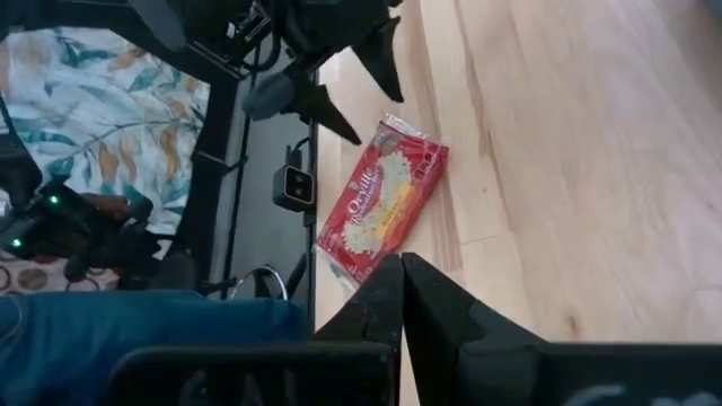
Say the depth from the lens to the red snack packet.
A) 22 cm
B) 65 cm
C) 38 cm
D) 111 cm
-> C
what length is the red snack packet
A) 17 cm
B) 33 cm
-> A
